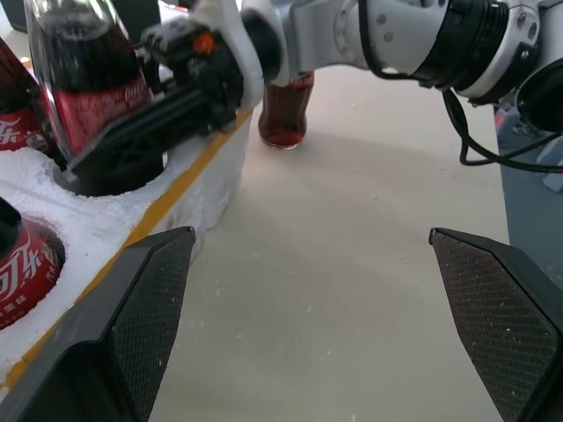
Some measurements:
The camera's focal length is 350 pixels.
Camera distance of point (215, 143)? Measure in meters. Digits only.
0.240

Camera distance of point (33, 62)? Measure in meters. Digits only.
0.171

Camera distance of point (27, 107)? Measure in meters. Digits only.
0.204

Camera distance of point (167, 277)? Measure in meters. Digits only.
0.082

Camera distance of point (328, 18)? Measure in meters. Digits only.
0.212

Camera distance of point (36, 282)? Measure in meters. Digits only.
0.148

